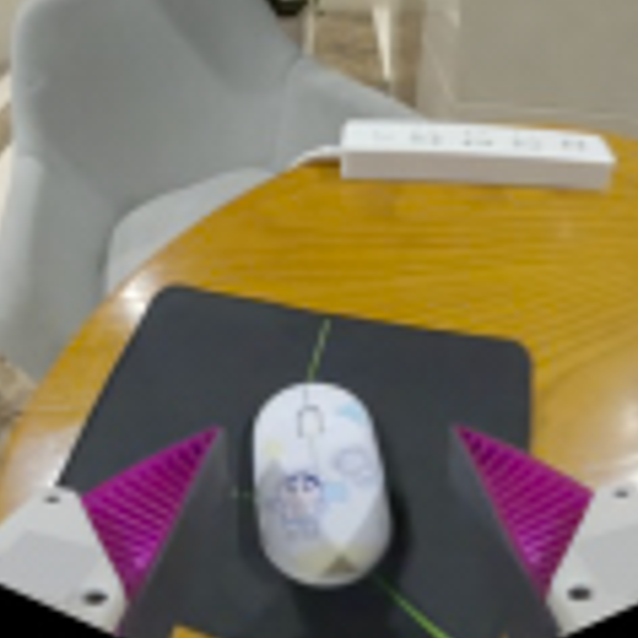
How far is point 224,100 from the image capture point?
0.850 meters

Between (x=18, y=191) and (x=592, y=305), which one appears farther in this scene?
(x=18, y=191)

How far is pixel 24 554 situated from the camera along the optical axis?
0.250 feet

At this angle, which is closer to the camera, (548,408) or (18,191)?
(548,408)

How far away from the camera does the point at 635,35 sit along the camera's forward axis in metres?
0.616

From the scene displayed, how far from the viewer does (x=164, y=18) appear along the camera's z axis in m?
0.731

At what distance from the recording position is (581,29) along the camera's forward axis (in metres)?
0.633

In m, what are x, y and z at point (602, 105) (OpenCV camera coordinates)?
(0.572, -0.414, 0.755)

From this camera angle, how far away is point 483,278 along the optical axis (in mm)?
304

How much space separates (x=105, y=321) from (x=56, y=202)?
19.62 inches

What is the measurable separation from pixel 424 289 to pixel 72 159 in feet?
2.410

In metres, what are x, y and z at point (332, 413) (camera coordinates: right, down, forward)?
(0.006, 0.046, 0.229)

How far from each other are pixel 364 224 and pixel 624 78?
772 mm

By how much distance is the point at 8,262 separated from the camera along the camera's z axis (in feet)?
1.704

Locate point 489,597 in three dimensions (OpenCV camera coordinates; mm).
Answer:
(77, 136, 185)

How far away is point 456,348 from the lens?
0.270 m

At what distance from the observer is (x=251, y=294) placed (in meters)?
0.310

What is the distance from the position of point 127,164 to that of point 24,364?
462 mm

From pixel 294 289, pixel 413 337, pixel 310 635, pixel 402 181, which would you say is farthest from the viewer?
pixel 402 181

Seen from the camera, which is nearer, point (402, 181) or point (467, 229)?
point (467, 229)

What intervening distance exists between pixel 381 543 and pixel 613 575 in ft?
0.449

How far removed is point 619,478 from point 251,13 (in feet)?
3.045

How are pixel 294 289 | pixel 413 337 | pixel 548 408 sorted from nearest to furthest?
1. pixel 548 408
2. pixel 413 337
3. pixel 294 289
